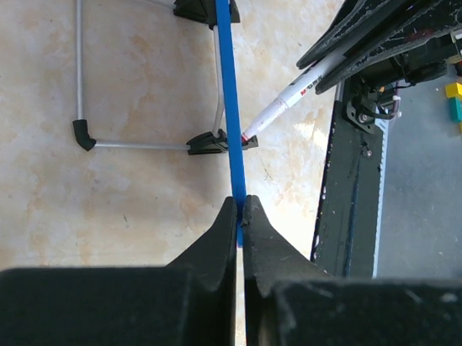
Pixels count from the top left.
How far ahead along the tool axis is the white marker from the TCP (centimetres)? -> 8.0
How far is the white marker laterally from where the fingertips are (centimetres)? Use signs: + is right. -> 4.2
